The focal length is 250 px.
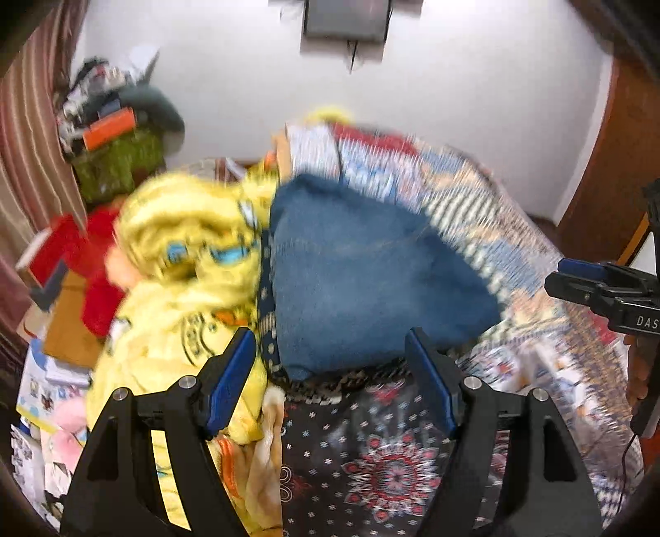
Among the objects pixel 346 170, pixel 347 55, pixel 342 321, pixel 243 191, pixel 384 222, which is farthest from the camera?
pixel 347 55

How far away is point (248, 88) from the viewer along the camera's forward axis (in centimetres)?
104.7

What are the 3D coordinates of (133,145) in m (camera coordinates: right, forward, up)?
(-0.988, 0.869, 0.607)

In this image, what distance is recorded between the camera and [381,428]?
0.218m

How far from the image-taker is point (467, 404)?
68 millimetres

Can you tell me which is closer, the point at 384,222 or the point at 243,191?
the point at 384,222

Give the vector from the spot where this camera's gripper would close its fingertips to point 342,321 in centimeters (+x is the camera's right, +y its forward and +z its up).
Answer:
(1.0, 8.2, -1.2)

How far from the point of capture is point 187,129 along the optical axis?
115.6 cm

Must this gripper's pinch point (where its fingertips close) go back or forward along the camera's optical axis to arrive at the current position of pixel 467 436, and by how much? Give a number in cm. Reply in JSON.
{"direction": "back", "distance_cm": 7.7}

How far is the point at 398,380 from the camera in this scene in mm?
256

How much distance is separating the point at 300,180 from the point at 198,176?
57.2cm

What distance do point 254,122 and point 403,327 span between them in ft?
4.549

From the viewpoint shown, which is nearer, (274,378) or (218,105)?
(274,378)

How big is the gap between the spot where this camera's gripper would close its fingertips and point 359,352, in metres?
0.085

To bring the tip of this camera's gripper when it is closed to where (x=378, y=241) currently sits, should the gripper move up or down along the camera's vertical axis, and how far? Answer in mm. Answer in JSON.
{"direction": "up", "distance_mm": 65}

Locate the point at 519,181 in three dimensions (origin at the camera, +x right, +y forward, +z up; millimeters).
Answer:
(1433, 1460, 645)

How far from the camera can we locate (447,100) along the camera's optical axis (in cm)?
110.2

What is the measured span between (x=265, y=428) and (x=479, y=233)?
18.01 inches

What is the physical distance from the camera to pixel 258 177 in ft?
1.597

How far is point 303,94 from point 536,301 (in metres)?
1.334

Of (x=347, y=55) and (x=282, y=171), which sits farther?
(x=347, y=55)

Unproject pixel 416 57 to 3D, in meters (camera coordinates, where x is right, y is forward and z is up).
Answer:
(0.446, 0.932, 1.094)

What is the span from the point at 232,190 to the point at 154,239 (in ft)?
0.521

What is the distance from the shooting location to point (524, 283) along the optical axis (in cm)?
31.9

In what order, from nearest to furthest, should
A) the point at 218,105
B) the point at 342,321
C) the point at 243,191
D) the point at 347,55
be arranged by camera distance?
the point at 342,321, the point at 243,191, the point at 347,55, the point at 218,105

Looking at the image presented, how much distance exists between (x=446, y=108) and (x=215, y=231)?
4.746 feet

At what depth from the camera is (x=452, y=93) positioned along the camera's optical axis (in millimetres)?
1065
